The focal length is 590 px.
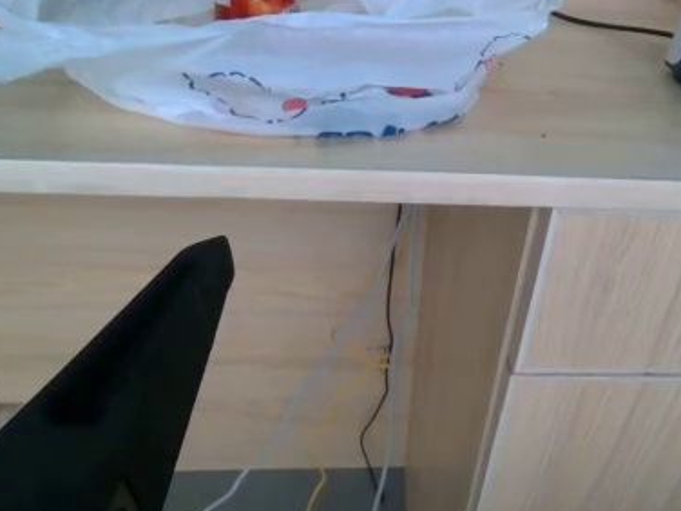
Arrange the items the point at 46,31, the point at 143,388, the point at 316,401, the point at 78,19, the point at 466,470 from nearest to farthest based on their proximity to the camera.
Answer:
1. the point at 143,388
2. the point at 46,31
3. the point at 78,19
4. the point at 466,470
5. the point at 316,401

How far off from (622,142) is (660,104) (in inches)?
2.82

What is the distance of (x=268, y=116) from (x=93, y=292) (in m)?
0.74

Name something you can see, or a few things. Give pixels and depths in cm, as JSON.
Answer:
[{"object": "bag", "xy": [261, 51], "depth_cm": 32.1}]

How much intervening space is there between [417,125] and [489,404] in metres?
0.22

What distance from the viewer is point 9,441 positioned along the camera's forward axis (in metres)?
0.08

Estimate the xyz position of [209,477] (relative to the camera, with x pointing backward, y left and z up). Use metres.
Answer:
(-1.184, 0.255, -0.435)

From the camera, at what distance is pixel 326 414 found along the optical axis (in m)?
1.09

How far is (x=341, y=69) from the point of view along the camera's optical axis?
0.33 meters

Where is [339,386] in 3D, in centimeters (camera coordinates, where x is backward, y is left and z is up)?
(-104.4, 0.2, -23.2)

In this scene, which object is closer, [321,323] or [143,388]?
[143,388]

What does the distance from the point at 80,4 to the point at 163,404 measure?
1.147 ft

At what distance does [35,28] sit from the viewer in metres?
0.30

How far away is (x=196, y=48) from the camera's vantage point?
321 millimetres

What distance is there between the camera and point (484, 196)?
324 mm

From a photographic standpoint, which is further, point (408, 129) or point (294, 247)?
point (294, 247)

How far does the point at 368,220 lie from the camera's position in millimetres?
846

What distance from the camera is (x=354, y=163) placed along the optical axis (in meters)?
0.32
